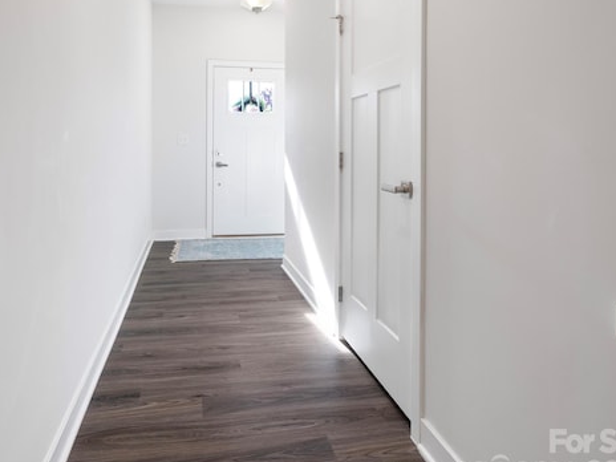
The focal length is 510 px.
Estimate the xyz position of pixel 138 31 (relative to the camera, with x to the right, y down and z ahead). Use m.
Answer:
(-1.41, -1.67, 4.11)

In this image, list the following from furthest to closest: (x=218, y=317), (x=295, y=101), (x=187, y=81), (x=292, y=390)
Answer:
(x=187, y=81) > (x=295, y=101) > (x=218, y=317) > (x=292, y=390)

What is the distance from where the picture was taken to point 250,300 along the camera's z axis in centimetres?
338

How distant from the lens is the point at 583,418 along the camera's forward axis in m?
1.06

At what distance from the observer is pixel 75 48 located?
178cm

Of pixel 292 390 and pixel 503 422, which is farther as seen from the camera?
pixel 292 390

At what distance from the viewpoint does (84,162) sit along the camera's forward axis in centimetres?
195

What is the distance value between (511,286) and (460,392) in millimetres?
408

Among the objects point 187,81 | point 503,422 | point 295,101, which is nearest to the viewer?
point 503,422

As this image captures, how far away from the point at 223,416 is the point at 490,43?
1.50 meters

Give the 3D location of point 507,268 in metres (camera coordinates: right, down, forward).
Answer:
(0.48, 0.09, 1.27)

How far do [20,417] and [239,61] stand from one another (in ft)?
16.7

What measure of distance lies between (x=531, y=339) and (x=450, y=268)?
0.37 m

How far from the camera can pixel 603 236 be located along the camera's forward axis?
3.25 ft

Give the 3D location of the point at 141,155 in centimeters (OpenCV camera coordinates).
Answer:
(-149, -67, 442)

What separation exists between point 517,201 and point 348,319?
1.50 meters

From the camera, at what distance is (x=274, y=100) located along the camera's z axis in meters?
5.87

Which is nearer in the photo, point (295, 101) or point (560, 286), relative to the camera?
point (560, 286)

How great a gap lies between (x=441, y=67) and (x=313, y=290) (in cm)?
197

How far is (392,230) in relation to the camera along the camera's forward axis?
203cm

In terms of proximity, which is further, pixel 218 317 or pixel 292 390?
pixel 218 317

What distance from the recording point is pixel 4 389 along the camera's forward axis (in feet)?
3.53

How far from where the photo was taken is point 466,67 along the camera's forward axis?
1410 mm
